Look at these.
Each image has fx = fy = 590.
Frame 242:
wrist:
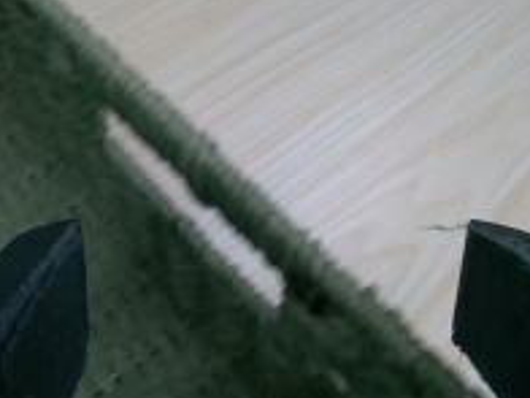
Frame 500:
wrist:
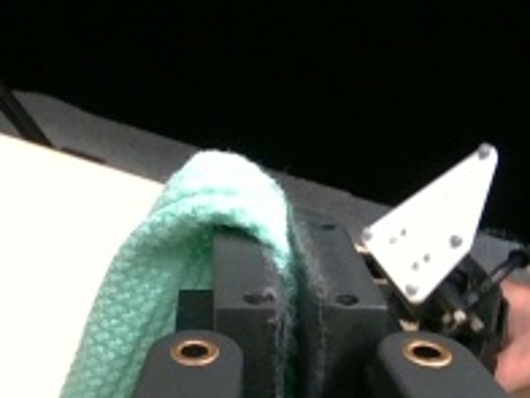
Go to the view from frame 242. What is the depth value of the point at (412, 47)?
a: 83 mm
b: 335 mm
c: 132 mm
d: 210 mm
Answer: b
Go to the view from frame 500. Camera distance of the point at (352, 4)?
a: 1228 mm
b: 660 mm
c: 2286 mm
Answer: a
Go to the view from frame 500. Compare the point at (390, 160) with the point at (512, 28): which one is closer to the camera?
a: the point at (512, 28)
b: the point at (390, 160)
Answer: a
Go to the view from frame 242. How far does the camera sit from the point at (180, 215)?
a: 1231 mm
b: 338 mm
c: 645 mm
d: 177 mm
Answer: d
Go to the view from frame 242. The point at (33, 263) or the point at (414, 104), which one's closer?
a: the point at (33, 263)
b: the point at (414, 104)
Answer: a
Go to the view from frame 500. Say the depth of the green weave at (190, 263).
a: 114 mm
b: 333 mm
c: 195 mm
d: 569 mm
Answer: a
